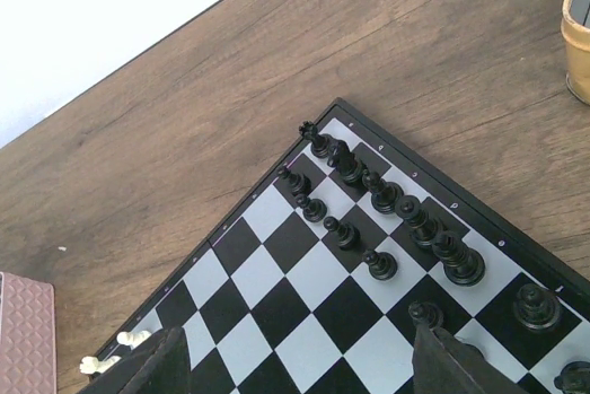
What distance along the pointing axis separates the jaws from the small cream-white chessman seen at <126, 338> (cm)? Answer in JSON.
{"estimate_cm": 15.8}
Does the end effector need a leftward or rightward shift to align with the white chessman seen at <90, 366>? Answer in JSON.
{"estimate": "left"}
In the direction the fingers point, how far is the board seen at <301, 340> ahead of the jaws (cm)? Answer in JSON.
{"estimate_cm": 12.2}
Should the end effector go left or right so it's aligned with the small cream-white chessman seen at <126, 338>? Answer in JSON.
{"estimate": "left"}
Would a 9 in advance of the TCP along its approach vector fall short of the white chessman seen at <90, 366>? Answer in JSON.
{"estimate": false}
